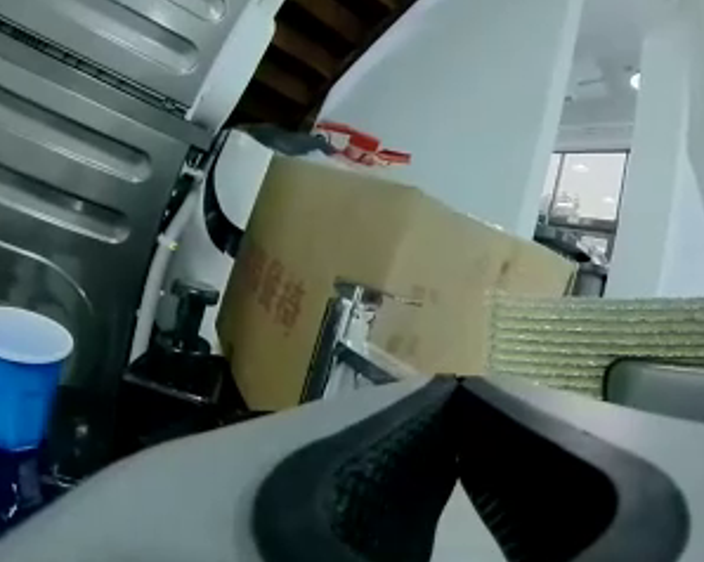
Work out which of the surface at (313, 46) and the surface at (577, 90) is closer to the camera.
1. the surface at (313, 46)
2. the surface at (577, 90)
1.
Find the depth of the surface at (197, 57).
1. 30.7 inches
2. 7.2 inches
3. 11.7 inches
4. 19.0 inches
4.
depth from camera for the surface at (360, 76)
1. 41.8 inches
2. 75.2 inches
2.
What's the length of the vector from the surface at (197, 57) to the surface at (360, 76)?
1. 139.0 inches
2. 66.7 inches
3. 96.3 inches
2.
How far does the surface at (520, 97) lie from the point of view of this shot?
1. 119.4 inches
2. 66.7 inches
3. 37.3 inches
3.
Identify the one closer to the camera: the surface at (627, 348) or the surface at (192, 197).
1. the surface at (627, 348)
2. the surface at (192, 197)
1.
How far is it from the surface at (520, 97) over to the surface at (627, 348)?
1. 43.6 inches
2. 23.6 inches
1.
